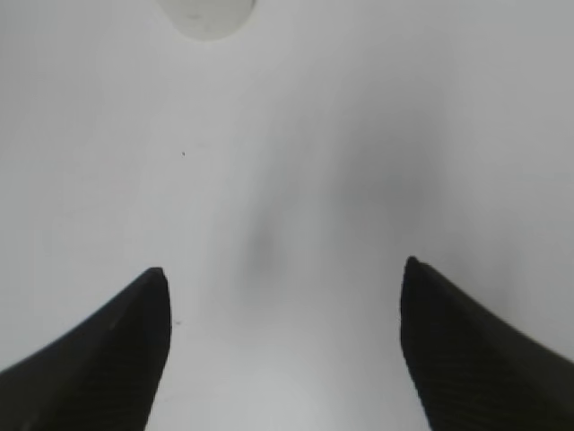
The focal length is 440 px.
(1) Which one is more in the foreground, the surface at (532,405) or the surface at (218,382)?
Solution: The surface at (532,405)
(2) What's the depth to the surface at (553,171)? [m]
Solution: About 0.227 metres
(3) Find the distance between the surface at (284,211) and the surface at (241,127). [m]
Solution: About 0.057 metres
(4) From the camera's point of view, is the surface at (80,110) more than 0.41 metres away? (Y/N)
Solution: N
(5) What's the depth to the surface at (114,341)? [m]
Solution: About 0.084 metres
(6) How far are the surface at (553,171) and the surface at (218,382) from each other? [m]
Solution: About 0.200 metres
(7) Work out how far the surface at (532,405) is from the surface at (114,341). [m]
Solution: About 0.072 metres
(8) distance from camera to the surface at (241,127)? [m]
Solution: About 0.254 metres
